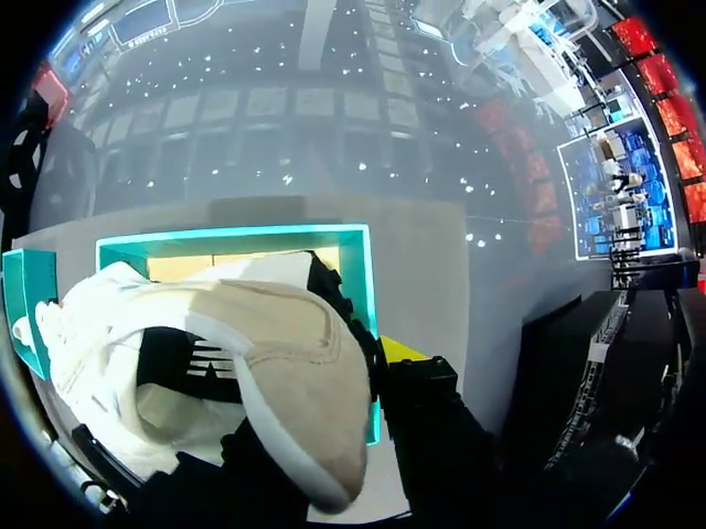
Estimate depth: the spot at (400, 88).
46.2 cm
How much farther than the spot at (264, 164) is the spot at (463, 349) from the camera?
9.8 cm
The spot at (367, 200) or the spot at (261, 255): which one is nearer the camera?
The spot at (261, 255)
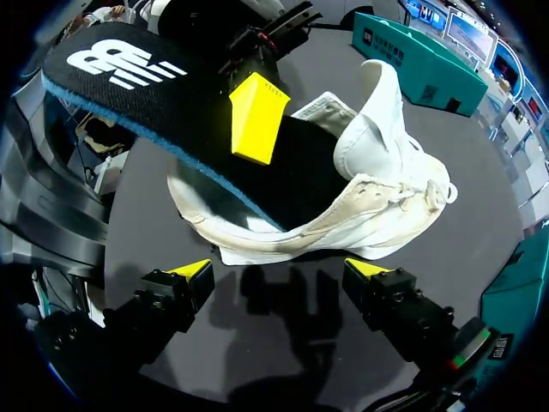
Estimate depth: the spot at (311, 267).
17.5 cm
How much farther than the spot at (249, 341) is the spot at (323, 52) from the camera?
24.4 cm
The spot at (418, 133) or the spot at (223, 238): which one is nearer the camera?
The spot at (223, 238)
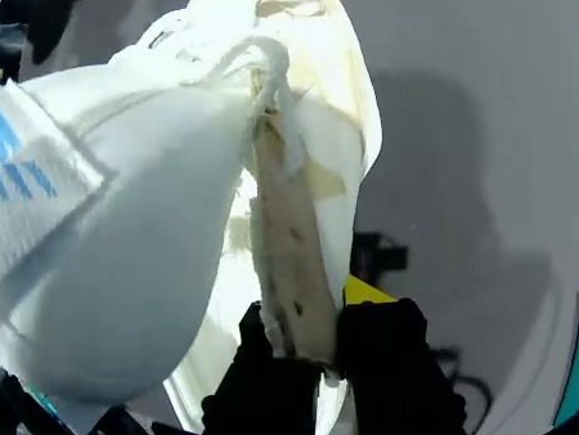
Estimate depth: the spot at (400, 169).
16.9 cm
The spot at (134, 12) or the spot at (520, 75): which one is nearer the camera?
The spot at (520, 75)
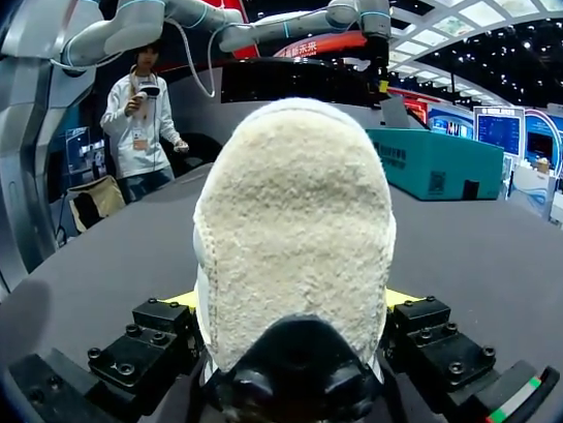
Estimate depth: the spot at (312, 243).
5.9 cm
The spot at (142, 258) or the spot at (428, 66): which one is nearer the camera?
The spot at (142, 258)
